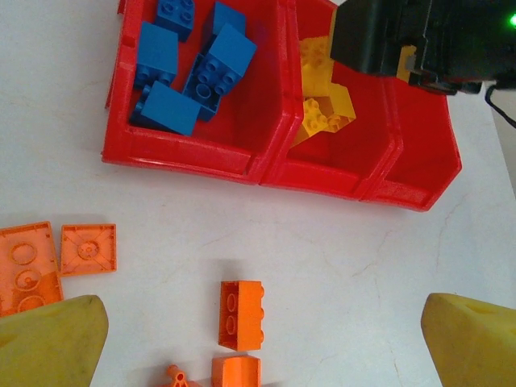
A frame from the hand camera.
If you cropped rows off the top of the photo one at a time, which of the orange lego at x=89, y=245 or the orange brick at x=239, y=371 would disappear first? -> the orange lego
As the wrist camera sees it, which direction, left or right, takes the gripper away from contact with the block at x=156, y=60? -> right
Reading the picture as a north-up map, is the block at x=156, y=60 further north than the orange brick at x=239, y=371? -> yes
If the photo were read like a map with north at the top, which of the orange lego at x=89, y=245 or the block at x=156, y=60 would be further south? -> the orange lego
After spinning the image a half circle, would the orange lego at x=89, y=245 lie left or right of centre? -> right
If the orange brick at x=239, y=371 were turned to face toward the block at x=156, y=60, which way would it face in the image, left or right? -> left
